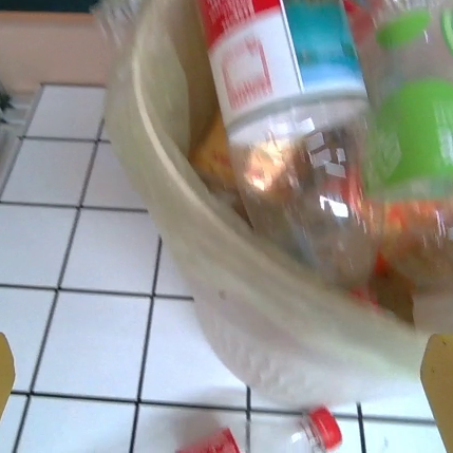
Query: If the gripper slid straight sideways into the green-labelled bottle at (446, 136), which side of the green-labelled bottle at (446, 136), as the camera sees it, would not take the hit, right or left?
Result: right
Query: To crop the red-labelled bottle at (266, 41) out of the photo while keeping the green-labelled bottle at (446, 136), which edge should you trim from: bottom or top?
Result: top
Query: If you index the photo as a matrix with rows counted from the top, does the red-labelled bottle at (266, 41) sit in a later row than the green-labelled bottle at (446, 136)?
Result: no
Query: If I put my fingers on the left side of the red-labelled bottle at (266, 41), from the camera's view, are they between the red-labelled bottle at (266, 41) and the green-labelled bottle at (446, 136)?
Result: no
